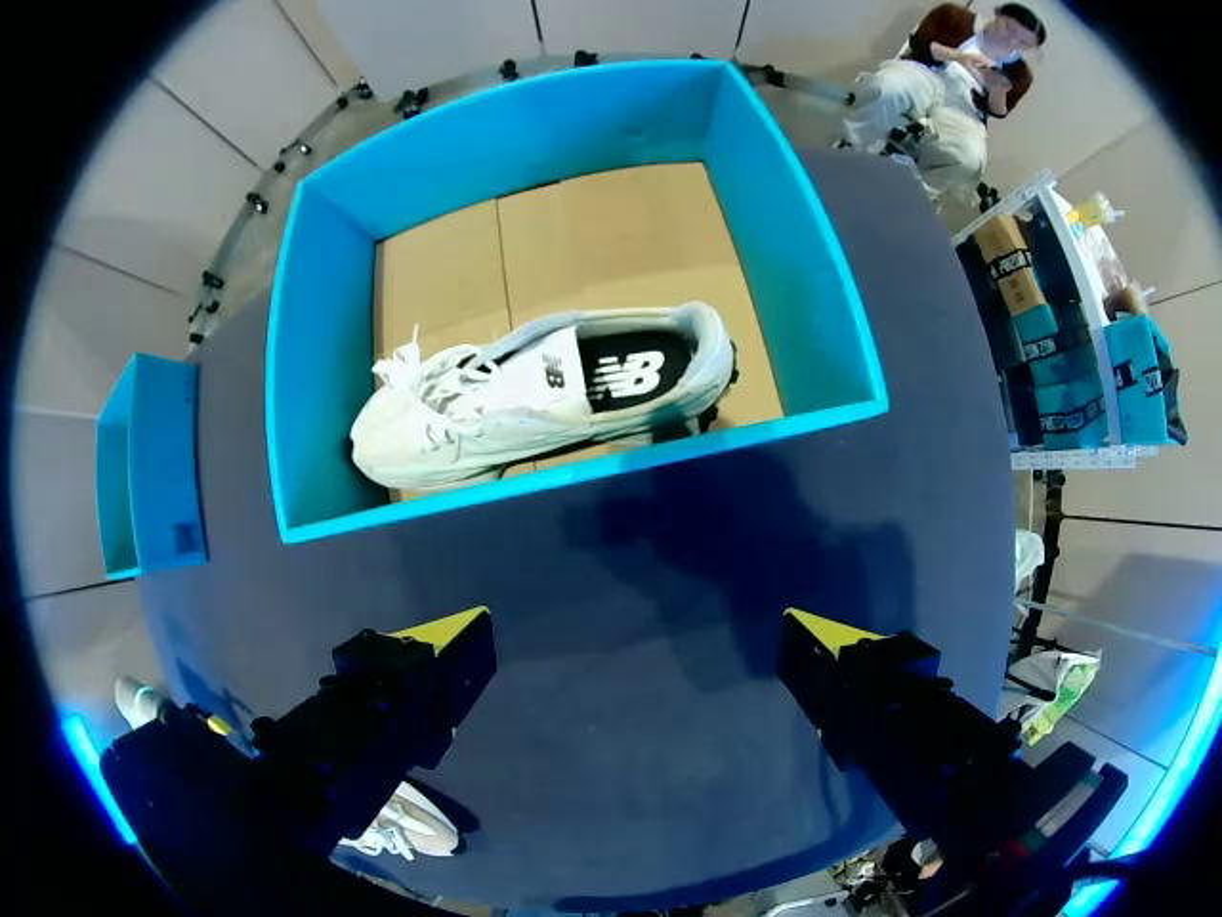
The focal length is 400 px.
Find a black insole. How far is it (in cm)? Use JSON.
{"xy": [634, 367], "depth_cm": 27.4}
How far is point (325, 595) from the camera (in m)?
0.315
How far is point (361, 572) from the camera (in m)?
0.316
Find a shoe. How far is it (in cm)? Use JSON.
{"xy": [575, 381], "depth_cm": 21.4}
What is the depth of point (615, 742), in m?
0.319
